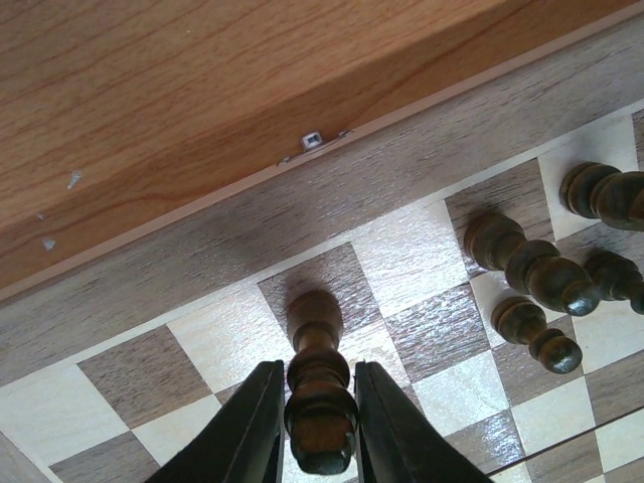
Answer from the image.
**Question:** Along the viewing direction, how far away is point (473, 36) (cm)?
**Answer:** Maybe 12.6 cm.

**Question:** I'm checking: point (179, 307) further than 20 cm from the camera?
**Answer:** No.

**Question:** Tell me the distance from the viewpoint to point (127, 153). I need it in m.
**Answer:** 0.124 m or so.

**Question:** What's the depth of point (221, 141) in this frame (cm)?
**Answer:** Roughly 12.7 cm.

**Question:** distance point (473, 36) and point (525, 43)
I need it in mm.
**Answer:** Roughly 19 mm.

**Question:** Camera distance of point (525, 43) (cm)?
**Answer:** 12.9 cm from the camera.

